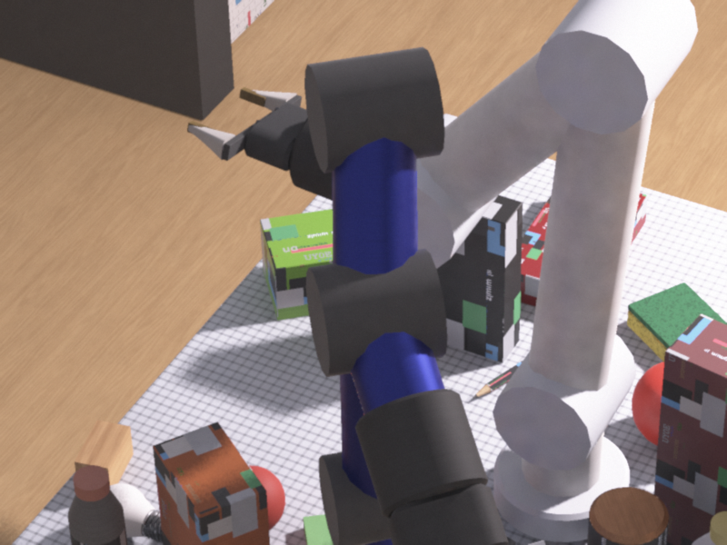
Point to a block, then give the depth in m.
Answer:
(107, 449), 2.241 m

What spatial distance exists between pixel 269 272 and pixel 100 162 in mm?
1278

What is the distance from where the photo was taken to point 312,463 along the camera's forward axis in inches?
89.43

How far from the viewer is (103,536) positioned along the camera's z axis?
6.818 feet

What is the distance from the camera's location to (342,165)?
5.531 feet

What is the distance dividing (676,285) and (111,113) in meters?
1.530

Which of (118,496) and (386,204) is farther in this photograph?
(118,496)

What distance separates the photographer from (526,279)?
2415mm

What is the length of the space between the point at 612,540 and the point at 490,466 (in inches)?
10.08

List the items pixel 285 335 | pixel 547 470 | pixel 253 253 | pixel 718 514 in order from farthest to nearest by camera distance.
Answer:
pixel 253 253
pixel 285 335
pixel 547 470
pixel 718 514

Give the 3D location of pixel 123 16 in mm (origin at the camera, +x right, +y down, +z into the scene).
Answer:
(-358, -381, 3679)

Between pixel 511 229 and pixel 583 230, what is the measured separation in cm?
30.0

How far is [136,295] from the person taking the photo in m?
3.426

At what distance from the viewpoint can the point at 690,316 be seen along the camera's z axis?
93.58 inches

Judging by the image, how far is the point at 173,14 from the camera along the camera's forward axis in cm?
362.5

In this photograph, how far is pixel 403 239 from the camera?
1678mm

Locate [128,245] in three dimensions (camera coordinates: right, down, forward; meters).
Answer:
(-0.334, -0.038, 3.510)

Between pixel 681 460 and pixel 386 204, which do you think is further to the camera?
pixel 681 460
